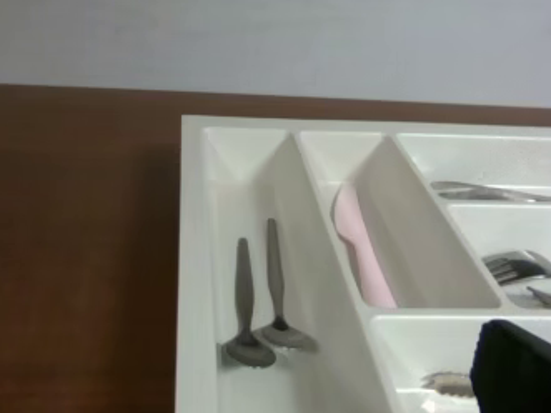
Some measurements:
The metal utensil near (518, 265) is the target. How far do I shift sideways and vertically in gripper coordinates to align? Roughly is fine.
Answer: The in-plane displacement from the gripper axis to the metal utensil near (518, 265) amounts to 0.20 metres to the right and 0.15 metres down.
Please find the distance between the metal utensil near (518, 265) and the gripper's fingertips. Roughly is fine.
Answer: The separation between the fingertips and the metal utensil near (518, 265) measures 0.34 metres.
